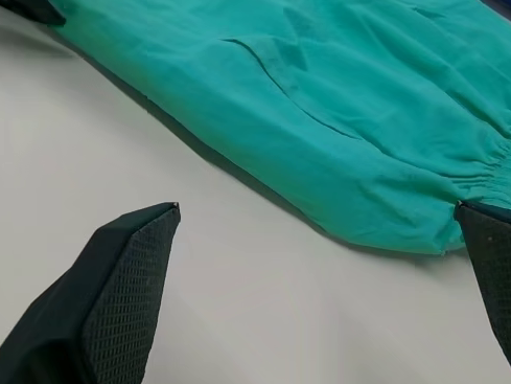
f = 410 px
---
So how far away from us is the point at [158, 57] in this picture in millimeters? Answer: About 222 millimetres.
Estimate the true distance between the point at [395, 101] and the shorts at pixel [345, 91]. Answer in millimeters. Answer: About 32 millimetres.
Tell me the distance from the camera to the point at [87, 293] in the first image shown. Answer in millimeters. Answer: About 64 millimetres.
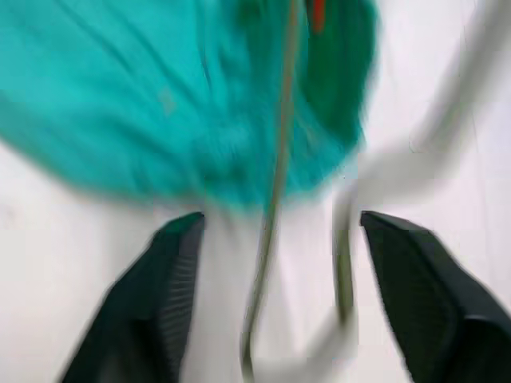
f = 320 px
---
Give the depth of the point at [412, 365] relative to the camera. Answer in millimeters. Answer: About 73 millimetres.
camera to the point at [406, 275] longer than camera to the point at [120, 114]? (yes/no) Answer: No.
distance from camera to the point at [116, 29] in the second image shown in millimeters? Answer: About 142 millimetres.
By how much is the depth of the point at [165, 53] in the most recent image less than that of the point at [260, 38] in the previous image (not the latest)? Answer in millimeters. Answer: 87 millimetres.
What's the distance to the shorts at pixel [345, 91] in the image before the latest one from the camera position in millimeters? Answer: About 252 millimetres.
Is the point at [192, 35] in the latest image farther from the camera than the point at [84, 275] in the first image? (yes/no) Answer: Yes.
